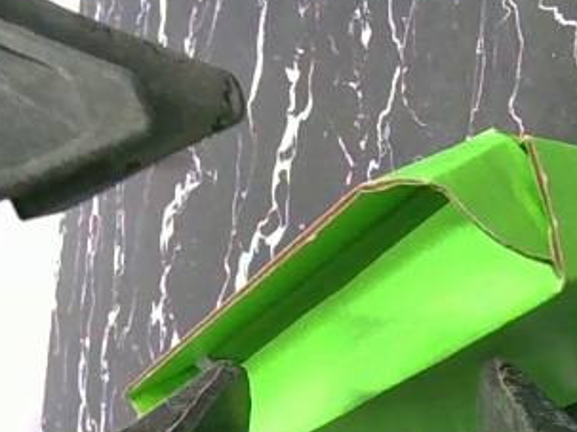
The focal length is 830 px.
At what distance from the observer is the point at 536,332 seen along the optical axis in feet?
0.453

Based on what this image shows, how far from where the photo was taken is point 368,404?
6.28 inches

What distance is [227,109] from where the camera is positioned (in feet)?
0.720

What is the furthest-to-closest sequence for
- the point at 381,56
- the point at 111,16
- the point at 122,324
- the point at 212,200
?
the point at 111,16
the point at 122,324
the point at 212,200
the point at 381,56

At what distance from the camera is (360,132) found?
31.7 centimetres

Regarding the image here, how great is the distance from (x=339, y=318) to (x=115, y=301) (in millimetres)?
421

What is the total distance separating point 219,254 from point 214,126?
0.676 ft

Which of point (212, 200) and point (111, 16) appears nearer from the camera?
point (212, 200)

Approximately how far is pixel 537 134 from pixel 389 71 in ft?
0.278

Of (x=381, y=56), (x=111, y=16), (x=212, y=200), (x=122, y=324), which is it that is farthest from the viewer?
(x=111, y=16)

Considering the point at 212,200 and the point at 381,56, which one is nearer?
the point at 381,56

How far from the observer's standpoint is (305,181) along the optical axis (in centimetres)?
35.0

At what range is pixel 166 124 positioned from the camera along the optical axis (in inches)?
8.69

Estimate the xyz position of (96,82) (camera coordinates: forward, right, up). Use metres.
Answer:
(0.174, -0.037, 0.026)

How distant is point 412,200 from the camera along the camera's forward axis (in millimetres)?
138

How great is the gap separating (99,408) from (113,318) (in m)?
0.064

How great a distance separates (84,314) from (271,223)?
0.289m

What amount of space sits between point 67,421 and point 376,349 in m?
0.530

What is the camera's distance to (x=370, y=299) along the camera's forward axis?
0.154 m

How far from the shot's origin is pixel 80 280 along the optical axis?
64.0 centimetres

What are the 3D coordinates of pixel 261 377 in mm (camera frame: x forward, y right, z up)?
(182, -5, -36)

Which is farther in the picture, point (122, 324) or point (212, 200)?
point (122, 324)

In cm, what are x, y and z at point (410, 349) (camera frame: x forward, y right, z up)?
(14.6, 2.2, -2.4)
